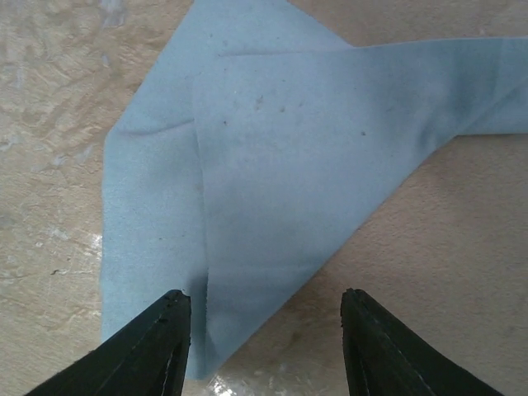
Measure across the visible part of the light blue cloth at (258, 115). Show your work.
Actual size ≈ 8.5 cm
Endpoints: (185, 19), (349, 234)
Size in pixels = √((349 − 185)² + (234 − 19)²) = 270 px
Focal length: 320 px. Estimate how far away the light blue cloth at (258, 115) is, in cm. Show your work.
Distance = focal length × actual size ÷ size in pixels = 320 × 8.5 ÷ 270 = 10.1 cm
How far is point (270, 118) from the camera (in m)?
0.100
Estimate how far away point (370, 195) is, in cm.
10.0
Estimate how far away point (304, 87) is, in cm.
10.0
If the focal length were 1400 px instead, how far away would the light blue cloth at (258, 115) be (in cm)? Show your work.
Distance = focal length × actual size ÷ size in pixels = 1400 × 8.5 ÷ 270 = 44.1 cm
